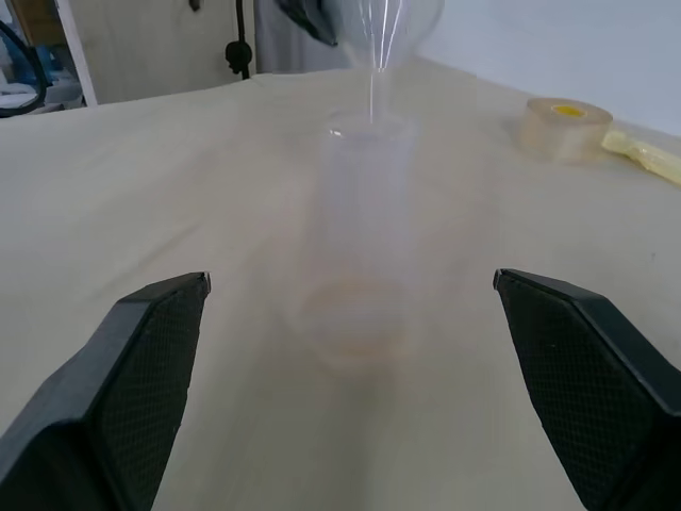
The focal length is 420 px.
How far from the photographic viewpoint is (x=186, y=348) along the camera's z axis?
0.283 ft

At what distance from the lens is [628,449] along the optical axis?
0.197 feet

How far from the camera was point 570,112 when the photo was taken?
0.52 m

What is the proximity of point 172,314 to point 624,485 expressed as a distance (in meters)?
0.08

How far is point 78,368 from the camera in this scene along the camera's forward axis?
6.1 centimetres

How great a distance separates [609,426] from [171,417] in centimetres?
7.4

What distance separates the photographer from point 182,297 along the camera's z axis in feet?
0.29

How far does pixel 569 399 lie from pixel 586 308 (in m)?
0.02

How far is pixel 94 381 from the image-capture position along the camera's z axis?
0.06 m

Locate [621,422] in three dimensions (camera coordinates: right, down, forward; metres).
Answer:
(0.042, 0.025, 0.061)

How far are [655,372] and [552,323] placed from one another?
0.063 feet

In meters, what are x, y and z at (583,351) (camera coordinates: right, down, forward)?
(0.041, 0.016, 0.069)

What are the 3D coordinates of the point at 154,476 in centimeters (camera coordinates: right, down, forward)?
(-3.0, 3.7, 7.0)

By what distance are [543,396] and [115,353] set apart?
7.7cm

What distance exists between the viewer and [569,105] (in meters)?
0.52

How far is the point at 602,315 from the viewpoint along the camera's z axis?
0.07 m

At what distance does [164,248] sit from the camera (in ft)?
1.10
